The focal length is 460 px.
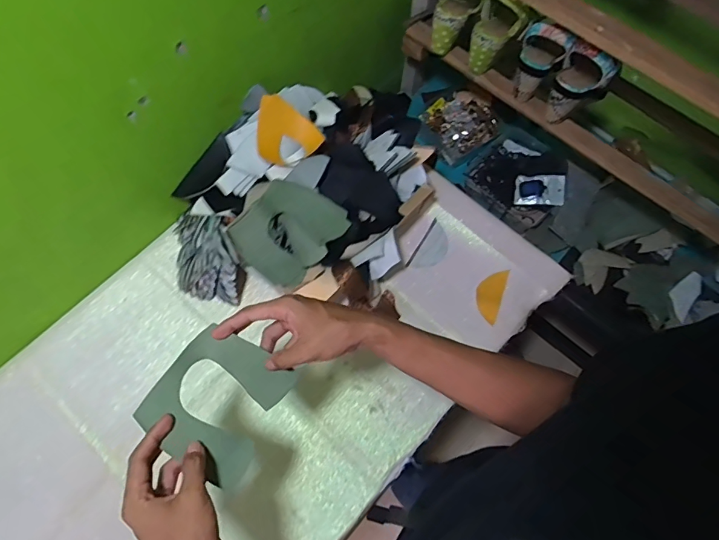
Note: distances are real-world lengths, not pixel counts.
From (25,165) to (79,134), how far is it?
0.251 ft

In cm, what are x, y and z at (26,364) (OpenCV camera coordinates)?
(-56.8, 16.1, 79.0)

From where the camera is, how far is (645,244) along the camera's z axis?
3.191 feet

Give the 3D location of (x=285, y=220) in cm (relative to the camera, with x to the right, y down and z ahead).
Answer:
(-11.9, -7.9, 74.0)

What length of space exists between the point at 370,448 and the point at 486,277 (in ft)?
1.21

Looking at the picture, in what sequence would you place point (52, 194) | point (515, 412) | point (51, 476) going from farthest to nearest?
point (51, 476), point (52, 194), point (515, 412)

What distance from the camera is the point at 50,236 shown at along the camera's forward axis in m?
0.68

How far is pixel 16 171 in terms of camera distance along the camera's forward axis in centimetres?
59.2

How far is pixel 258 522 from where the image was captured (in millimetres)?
703

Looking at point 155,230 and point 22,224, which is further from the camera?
point 155,230

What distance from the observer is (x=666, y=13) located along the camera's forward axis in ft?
2.65

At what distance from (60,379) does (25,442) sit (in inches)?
4.12

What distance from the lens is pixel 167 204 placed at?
833mm

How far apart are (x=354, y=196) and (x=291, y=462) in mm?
446

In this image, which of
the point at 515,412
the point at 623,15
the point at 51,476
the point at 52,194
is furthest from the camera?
the point at 623,15

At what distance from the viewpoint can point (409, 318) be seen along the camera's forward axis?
830 mm

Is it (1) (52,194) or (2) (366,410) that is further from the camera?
(2) (366,410)

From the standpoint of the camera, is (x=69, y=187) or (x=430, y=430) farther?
(x=430, y=430)

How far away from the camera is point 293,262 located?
0.74 metres

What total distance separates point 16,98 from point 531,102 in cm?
78.6

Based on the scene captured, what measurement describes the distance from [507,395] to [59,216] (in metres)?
0.65

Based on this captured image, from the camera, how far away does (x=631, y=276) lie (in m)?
0.96

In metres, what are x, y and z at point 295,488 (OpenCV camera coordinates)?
(-0.101, 0.343, 0.728)
